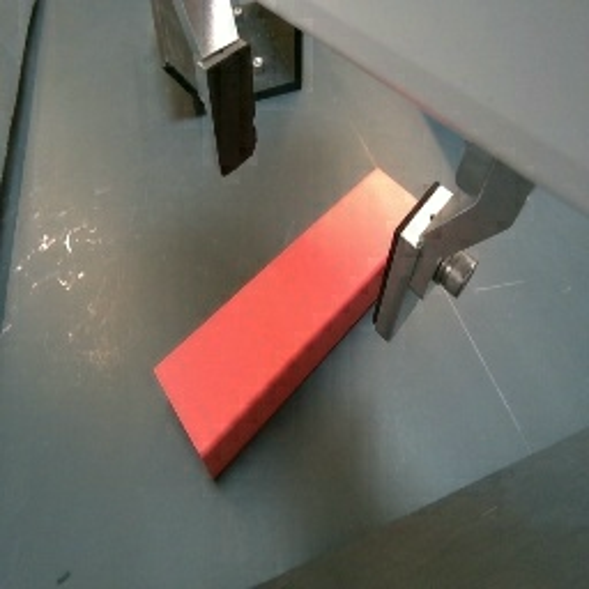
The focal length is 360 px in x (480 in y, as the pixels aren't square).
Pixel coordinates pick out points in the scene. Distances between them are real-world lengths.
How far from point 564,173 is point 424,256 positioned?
0.153 ft

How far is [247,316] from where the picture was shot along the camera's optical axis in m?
0.167

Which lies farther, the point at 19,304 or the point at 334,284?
the point at 19,304

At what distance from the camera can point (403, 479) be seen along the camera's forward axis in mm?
158

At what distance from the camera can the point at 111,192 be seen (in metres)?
0.246

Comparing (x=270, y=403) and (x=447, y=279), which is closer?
(x=447, y=279)

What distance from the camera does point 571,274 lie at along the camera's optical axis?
0.674 ft

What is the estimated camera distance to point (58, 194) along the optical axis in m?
0.246

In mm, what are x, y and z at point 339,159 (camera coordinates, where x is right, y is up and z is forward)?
(37, 72, 255)

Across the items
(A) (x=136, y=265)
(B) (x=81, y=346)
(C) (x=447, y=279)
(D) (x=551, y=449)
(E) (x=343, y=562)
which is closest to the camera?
(C) (x=447, y=279)

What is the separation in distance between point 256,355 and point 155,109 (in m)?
0.209

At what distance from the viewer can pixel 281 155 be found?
0.259 m

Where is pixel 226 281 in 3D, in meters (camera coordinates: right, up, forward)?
(-0.035, 0.005, 0.209)

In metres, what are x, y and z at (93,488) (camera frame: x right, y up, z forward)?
(-0.087, -0.065, 0.159)

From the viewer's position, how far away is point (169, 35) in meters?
0.278

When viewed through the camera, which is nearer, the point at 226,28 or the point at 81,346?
the point at 226,28

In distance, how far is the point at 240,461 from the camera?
0.534 ft

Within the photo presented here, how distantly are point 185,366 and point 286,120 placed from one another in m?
0.179

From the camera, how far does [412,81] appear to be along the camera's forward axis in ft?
0.220

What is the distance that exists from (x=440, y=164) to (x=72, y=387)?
25.0cm

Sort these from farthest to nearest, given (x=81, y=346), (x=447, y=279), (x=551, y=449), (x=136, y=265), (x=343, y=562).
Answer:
(x=136, y=265), (x=81, y=346), (x=551, y=449), (x=343, y=562), (x=447, y=279)

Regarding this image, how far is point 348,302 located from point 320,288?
0.046ft

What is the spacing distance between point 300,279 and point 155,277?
91 millimetres
